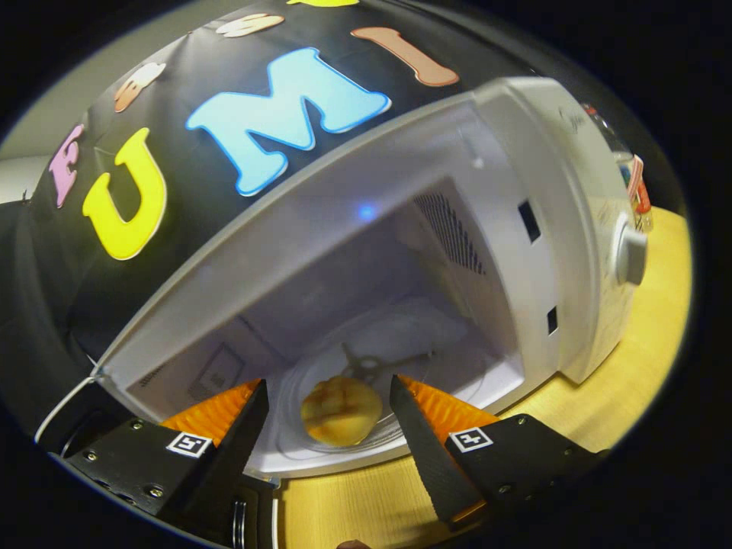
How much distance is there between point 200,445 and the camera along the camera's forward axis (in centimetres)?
5.2

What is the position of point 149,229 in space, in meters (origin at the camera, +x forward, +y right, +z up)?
(0.361, -0.435, 0.114)

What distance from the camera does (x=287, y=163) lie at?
38.2 centimetres

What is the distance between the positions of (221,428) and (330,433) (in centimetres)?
10.6

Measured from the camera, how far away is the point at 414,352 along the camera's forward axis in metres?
0.250

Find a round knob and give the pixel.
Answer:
[631, 255]

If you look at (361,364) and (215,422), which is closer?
(215,422)

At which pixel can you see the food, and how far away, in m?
(341,412), 0.161 m

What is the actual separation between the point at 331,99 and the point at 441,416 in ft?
1.708

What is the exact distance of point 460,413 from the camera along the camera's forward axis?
96 mm

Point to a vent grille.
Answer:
(451, 232)

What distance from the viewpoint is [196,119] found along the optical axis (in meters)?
0.319

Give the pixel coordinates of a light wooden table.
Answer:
(634, 365)

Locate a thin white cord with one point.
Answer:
(62, 403)

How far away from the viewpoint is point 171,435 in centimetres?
5.2

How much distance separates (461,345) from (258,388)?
7.30 inches

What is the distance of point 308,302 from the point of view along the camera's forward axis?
1.140ft

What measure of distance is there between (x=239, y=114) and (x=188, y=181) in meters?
0.182

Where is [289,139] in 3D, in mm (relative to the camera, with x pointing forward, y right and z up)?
(369, -125, 278)

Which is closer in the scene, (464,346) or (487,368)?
(487,368)

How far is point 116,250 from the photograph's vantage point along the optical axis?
34.7 cm

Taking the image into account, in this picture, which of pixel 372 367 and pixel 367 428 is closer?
pixel 367 428

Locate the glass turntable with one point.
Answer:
(298, 396)
